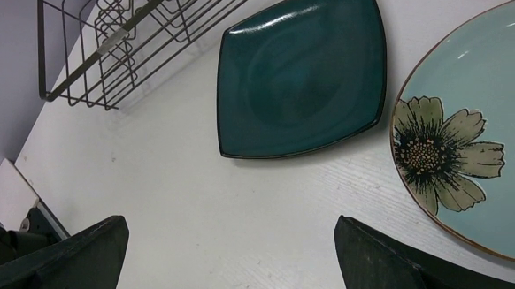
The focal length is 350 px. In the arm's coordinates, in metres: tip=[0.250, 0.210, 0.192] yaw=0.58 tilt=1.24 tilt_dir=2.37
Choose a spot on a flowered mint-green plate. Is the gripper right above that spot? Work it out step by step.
Flowered mint-green plate: pixel (453, 135)
Where the gripper would land: (350, 257)
Error right in the picture ≈ 0.092 m
Error up in the picture ≈ 0.090 m
Picture right, in the arm's axes = (cos(yaw), sin(yaw)) = (cos(0.58), sin(0.58)) = (0.836, 0.548)
Picture up, in the arm's axes = (-sin(yaw), cos(yaw)) = (-0.548, 0.836)
Move = error right · picture right + error up · picture up = 0.092 · (0.836, 0.548) + 0.090 · (-0.548, 0.836) = (0.028, 0.126) m
Target = tip + move = (0.250, 0.210) + (0.028, 0.126) = (0.278, 0.336) m
Distance to move = √(0.028² + 0.126²) = 0.129 m
Lined up (within 0.02 m)? 0.129 ≥ 0.02, so no
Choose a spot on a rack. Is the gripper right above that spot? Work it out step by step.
Rack: pixel (146, 11)
Where the gripper would land: (350, 257)
Error right in the picture ≈ -0.160 m
Error up in the picture ≈ 0.260 m
Picture right, in the arm's axes = (cos(yaw), sin(yaw)) = (cos(0.58), sin(0.58)) = (0.836, 0.548)
Picture up, in the arm's axes = (-sin(yaw), cos(yaw)) = (-0.548, 0.836)
Move = error right · picture right + error up · picture up = -0.160 · (0.836, 0.548) + 0.260 · (-0.548, 0.836) = (-0.276, 0.130) m
Target = tip + move = (0.250, 0.210) + (-0.276, 0.130) = (-0.026, 0.340) m
Distance to move = √((-0.276)² + 0.130²) = 0.305 m
Lined up (within 0.02 m)? 0.305 ≥ 0.02, so no
